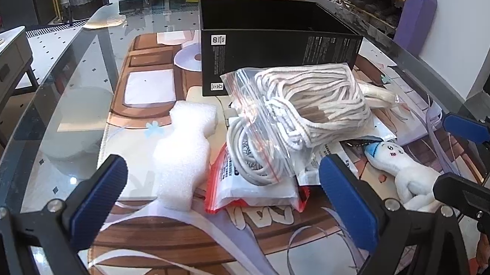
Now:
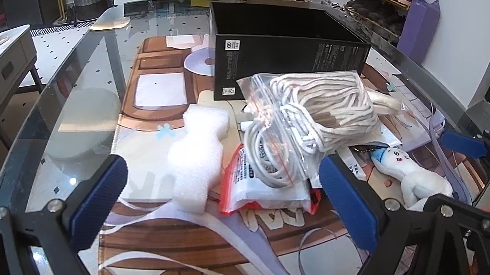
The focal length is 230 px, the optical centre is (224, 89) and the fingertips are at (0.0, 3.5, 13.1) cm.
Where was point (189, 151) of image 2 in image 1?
[175, 148]
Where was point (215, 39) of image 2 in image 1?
[201, 34]
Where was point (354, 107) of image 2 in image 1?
[344, 101]
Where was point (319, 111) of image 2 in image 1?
[307, 105]
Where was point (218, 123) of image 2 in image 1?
[205, 119]
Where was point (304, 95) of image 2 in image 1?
[290, 89]
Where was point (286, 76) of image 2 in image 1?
[272, 70]
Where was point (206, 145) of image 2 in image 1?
[192, 142]
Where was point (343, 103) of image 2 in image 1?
[333, 97]
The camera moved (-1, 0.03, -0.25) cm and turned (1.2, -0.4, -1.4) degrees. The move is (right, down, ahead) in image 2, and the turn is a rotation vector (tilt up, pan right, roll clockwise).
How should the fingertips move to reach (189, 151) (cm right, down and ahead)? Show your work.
Same point in image 1: (175, 148)
Lens distortion: too large to triangulate
Estimated depth ~ 15.7 cm
Right of the camera ~ -2.5 cm
Down from the camera ~ 4.4 cm
Offset = (right, down, depth) - fingertips = (-2.5, 4.4, 15.7) - (0.0, 3.5, 13.1) = (-2.5, 0.9, 2.6) cm
Would closing now pinch that exact spot? no
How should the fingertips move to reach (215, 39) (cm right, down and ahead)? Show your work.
Same point in image 1: (201, 34)
Lens distortion: small
Without the rotation = (201, 34) rotated by (-1.2, 0.4, 1.4) degrees = (204, 39)
Shift in x = 204 - 215 = -11 px
Pixels from centre = 204 - 224 = -20 px
Depth = (focal length * move right - pixels from centre * move ahead) / shift = (230 * (-1) - (-20) * (-0.25)) / (-11) = (-230 - 5) / (-11) = -235 / (-11) = 21.4 cm
Right of the camera = (x - centre x) * depth / focal length = (215 - 224) * 21.4 / 230 = -0.8 cm
Down from the camera = (y - centre y) * depth / focal length = (39 - 89) * 21.4 / 230 = -4.7 cm
Offset = (right, down, depth) - fingertips = (-0.8, -4.7, 21.4) - (0.0, 3.5, 13.1) = (-0.8, -8.2, 8.3) cm
Would closing now pinch that exact spot? no
